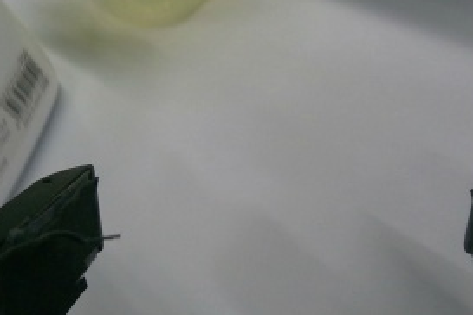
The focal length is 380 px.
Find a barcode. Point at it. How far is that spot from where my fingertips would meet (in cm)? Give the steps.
Where the fingertips would meet: pixel (278, 177), depth ≈ 11.2 cm
Barcode: pixel (18, 101), depth ≈ 14.6 cm
Forward = object depth − fingertip depth = 14.6 − 11.2 = 3.4 cm
Right of the fingertips ≈ -9.9 cm
Down from the fingertips ≈ -2.8 cm
Total distance = √(forward² + right² + down²) = √(3.4² + (-9.9)² + (-2.8)²) = 10.8 cm
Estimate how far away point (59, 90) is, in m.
0.184
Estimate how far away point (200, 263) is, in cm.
13.0
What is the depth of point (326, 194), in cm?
13.5
